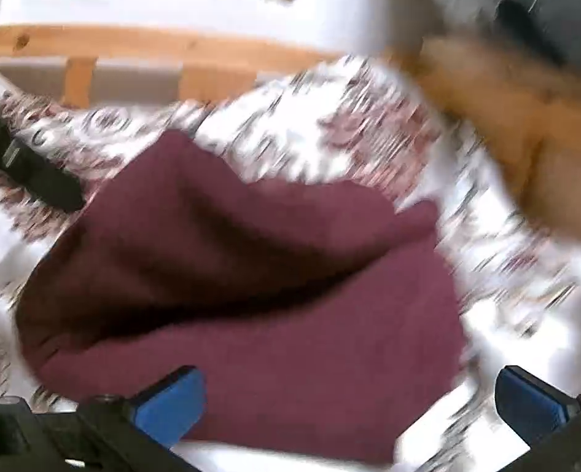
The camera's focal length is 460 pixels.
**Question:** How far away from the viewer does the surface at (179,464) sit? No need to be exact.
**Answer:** 7 cm from the camera.

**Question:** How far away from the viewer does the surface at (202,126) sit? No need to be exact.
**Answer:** 56 cm from the camera.

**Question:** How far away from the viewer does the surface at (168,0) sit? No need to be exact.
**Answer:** 67 cm from the camera.

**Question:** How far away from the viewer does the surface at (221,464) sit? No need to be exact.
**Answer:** 18 cm from the camera.

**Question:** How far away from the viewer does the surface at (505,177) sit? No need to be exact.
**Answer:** 49 cm from the camera.

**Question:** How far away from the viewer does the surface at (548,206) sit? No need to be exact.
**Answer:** 44 cm from the camera.

